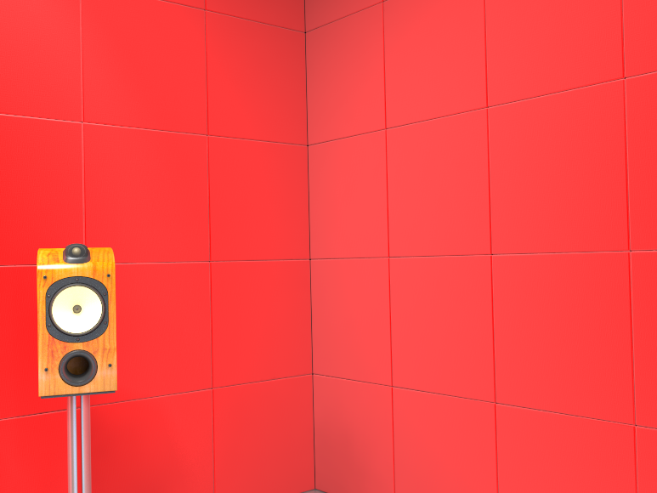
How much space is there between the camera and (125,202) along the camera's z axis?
9.10 feet

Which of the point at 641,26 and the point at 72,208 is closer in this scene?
the point at 641,26

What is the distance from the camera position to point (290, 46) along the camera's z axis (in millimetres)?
3270

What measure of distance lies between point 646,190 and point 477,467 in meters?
1.10

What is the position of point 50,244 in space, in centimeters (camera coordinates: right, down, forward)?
(-95, -1, 260)

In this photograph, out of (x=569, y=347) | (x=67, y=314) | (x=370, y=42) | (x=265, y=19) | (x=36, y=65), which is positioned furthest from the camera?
(x=265, y=19)

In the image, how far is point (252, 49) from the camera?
10.3 feet

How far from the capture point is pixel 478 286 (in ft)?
8.45

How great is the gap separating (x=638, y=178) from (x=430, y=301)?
2.95ft

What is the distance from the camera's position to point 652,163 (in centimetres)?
209

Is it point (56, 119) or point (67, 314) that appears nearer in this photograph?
point (67, 314)

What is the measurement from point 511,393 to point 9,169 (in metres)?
1.81

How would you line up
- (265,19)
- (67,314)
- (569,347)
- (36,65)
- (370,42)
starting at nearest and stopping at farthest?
(67,314) → (569,347) → (36,65) → (370,42) → (265,19)

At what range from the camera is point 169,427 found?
9.38 feet

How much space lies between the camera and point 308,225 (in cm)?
331

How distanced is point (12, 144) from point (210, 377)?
112 centimetres

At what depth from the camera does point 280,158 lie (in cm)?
322

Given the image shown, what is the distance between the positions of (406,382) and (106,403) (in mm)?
1094

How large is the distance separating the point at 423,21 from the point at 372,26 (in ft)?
0.92

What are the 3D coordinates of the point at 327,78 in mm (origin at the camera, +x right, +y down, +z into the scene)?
(-3, -714, 3204)

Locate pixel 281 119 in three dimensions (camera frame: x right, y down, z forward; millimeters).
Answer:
(-199, -543, 3230)

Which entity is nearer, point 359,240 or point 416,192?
point 416,192

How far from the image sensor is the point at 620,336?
2168mm
